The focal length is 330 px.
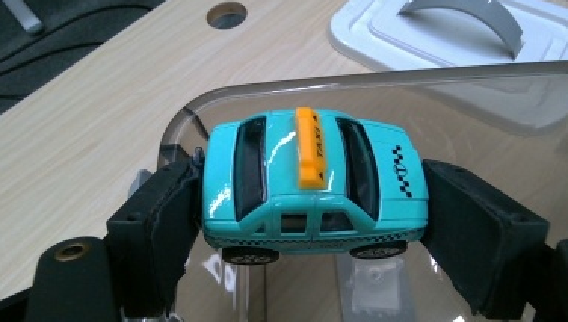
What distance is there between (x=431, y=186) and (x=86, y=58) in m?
0.413

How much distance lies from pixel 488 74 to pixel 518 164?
0.157 m

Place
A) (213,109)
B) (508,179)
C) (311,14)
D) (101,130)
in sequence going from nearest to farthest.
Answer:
(213,109) → (508,179) → (101,130) → (311,14)

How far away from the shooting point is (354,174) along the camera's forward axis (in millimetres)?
87

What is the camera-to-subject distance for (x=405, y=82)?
170mm

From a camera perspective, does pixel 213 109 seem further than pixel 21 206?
No

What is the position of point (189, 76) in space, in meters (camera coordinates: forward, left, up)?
(0.351, 0.102, 0.091)

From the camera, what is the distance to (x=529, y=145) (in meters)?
0.288

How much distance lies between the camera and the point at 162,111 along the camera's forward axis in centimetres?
33.1

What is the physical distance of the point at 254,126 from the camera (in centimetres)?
9.3

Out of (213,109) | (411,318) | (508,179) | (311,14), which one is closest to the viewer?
(213,109)

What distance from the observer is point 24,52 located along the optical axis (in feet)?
4.301

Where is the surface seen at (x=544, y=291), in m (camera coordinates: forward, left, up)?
(0.064, -0.051, -0.026)

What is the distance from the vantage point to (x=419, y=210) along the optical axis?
8.8 cm

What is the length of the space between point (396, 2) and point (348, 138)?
0.350 metres

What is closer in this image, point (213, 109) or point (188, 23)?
point (213, 109)

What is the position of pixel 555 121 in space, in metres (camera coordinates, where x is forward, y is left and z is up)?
(0.296, -0.245, 0.035)

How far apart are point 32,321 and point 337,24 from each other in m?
0.367

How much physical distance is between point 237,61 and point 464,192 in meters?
0.316

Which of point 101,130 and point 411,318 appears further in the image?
point 101,130

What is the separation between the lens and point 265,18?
385 millimetres

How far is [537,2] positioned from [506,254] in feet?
1.375

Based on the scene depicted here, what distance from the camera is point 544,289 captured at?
2.52 inches
